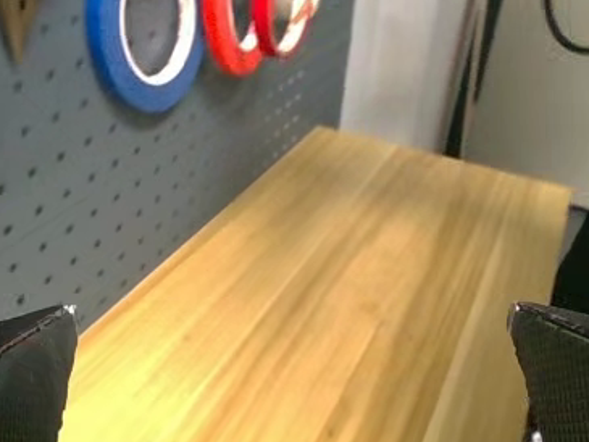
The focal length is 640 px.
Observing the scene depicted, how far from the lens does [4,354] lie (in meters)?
0.073

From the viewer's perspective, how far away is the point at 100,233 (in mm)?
422

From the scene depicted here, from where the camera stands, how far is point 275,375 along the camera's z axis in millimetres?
394

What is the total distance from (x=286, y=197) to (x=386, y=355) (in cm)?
21.0

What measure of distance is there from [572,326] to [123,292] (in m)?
0.404

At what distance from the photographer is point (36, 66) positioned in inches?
12.65

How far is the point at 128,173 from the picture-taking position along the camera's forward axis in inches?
17.05

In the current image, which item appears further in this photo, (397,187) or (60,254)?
(397,187)

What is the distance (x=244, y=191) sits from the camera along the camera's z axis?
1.996ft

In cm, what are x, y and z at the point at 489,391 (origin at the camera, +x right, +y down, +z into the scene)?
(12.1, 10.7, 39.8)

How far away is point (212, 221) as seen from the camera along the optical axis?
53.9 centimetres

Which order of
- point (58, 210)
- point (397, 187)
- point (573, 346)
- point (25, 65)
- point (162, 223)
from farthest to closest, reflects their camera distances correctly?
point (397, 187) → point (162, 223) → point (58, 210) → point (25, 65) → point (573, 346)

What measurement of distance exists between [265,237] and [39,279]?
7.80 inches

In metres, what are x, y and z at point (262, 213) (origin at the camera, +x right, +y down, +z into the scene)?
(-0.029, -0.005, 0.553)

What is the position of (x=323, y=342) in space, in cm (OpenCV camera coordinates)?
(1.9, 8.2, 42.3)

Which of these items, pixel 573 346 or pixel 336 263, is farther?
pixel 336 263

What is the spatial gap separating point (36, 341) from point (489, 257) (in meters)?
0.487

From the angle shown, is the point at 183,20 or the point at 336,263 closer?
the point at 183,20

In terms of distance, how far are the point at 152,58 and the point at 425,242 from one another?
270mm

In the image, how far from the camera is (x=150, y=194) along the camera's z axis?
468 mm

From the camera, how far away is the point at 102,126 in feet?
1.272

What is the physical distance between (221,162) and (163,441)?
0.918 ft

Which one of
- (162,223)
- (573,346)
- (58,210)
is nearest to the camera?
(573,346)
